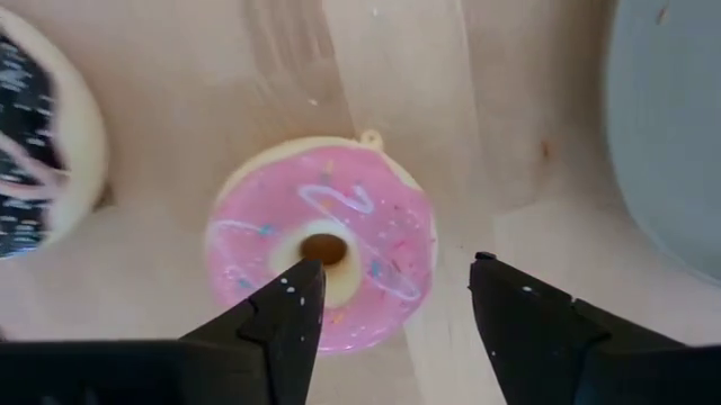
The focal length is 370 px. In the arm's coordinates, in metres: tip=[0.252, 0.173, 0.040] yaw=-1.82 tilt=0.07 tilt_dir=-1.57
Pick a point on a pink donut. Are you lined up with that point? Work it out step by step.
Pink donut: at (321, 243)
Spot straight below the gripper: (390, 241)
Error right in the image: about -0.024 m
Error up in the image: about -0.003 m
Image right, in the arm's axes = (cos(yaw), sin(yaw)) = (cos(-1.82), sin(-1.82)) = (-0.247, -0.969)
Image up, in the arm's axes = (-sin(yaw), cos(yaw)) = (0.969, -0.247)
Move = error right * image right + error up * image up = -0.024 * (-0.247, -0.969) + (-0.003) * (0.969, -0.247) = (0.003, 0.024) m
New position = tip + move = (0.252, 0.173) + (0.003, 0.024) = (0.255, 0.197) m
Distance to move = sqrt(0.003^2 + 0.024^2) = 0.024 m
Lined up (within 0.02 m)? 0.024 >= 0.02, so no
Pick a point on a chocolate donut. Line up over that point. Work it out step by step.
Chocolate donut: at (33, 146)
Spot straight below the gripper: (390, 241)
Error right in the image: about -0.108 m
Error up in the image: about 0.034 m
Image right, in the arm's axes = (cos(yaw), sin(yaw)) = (cos(-1.82), sin(-1.82)) = (-0.247, -0.969)
Image up, in the arm's axes = (-sin(yaw), cos(yaw)) = (0.969, -0.247)
Move = error right * image right + error up * image up = -0.108 * (-0.247, -0.969) + 0.034 * (0.969, -0.247) = (0.060, 0.096) m
New position = tip + move = (0.252, 0.173) + (0.060, 0.096) = (0.312, 0.269) m
Distance to move = sqrt(0.060^2 + 0.096^2) = 0.113 m
Already lined up (within 0.02 m)? 0.113 >= 0.02, so no
